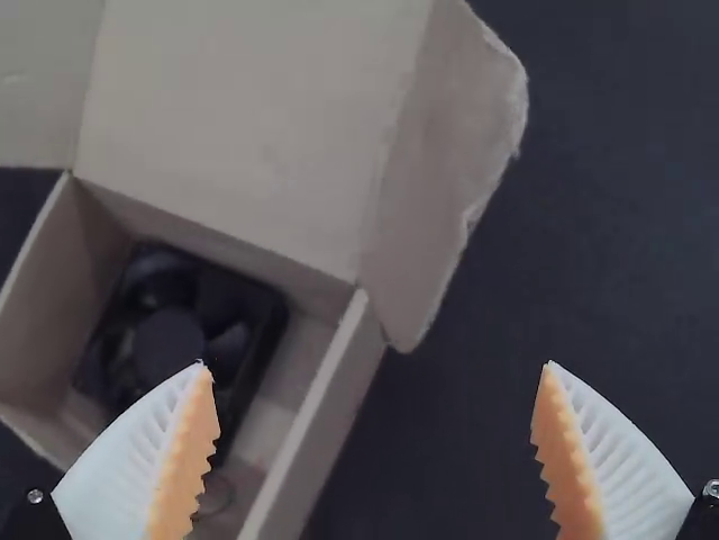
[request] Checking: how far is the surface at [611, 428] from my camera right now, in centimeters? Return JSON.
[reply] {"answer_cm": 11.3}
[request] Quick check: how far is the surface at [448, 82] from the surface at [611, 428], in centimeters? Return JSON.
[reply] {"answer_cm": 12.3}
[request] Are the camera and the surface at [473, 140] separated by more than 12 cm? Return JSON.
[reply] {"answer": true}
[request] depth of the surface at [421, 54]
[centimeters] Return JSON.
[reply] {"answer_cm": 21.7}
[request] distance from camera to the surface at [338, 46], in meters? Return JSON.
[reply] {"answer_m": 0.234}
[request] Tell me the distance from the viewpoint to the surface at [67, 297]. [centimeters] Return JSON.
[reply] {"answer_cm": 31.8}
